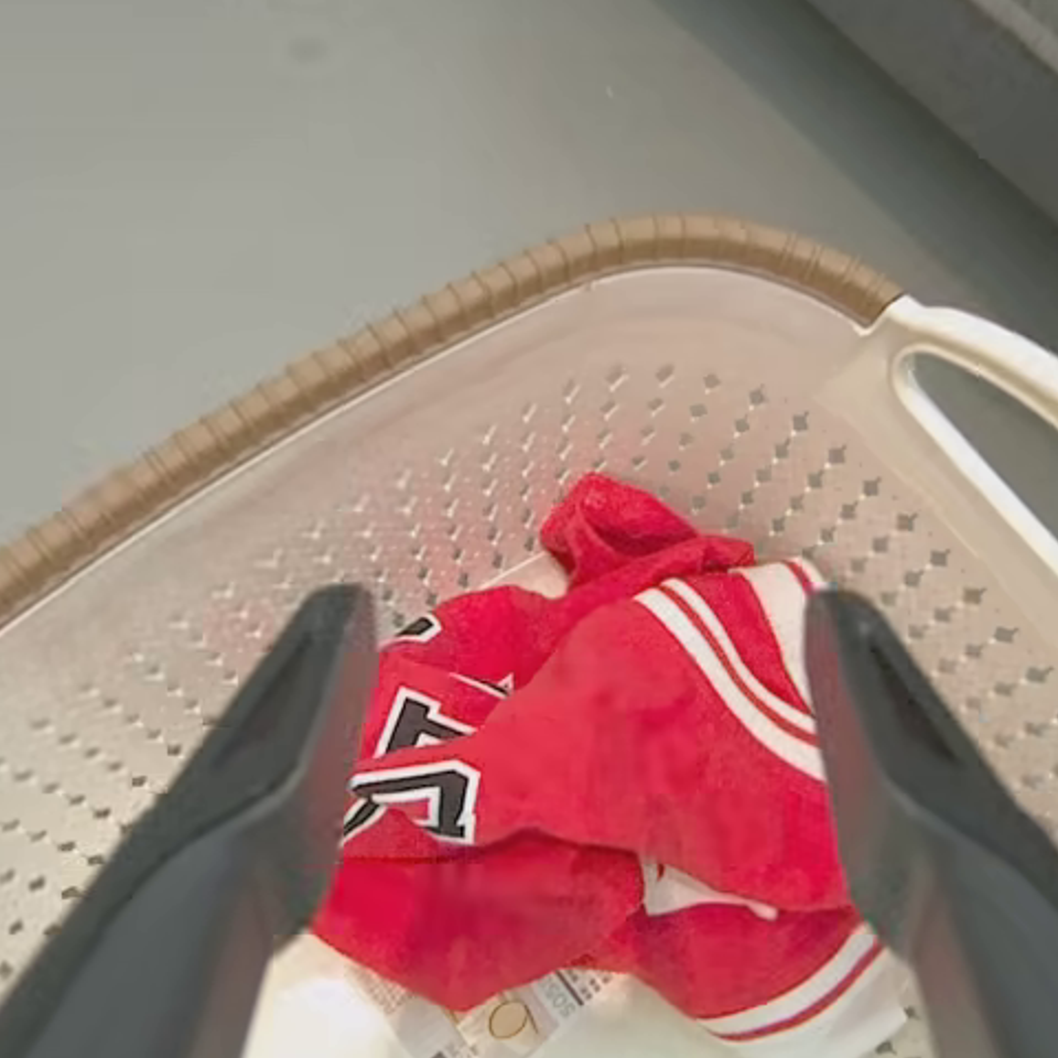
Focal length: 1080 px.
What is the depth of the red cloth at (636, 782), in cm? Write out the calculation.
Actual size ≈ 12.7 cm
Edge pixels: (592, 965), (698, 535)
Apparent size = √((698 - 592)² + (965 - 535)²) = 443 px
Depth = focal length · actual size / apparent size = 1080 · 12.7 / 443 = 31.0 cm
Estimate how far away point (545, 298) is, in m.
0.242
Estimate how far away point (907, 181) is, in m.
0.463
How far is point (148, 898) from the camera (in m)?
0.072
